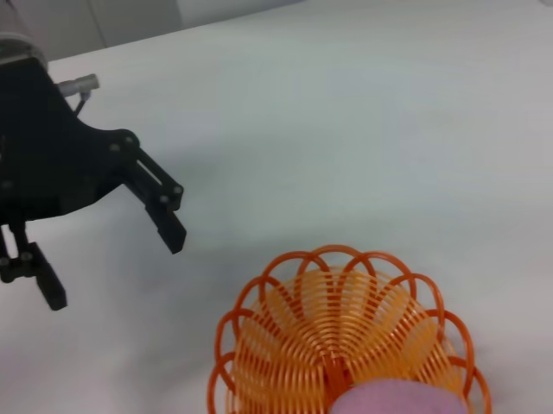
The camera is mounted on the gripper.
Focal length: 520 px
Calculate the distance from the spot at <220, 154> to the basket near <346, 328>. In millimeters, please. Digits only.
223
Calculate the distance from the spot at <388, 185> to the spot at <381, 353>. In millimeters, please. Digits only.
156
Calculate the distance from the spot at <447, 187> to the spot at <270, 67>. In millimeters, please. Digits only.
263
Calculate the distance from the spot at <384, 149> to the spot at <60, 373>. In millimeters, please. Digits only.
290
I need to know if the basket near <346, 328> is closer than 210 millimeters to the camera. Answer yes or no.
No
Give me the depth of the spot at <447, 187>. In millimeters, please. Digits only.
393
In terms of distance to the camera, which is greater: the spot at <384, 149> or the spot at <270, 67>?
spot at <270, 67>
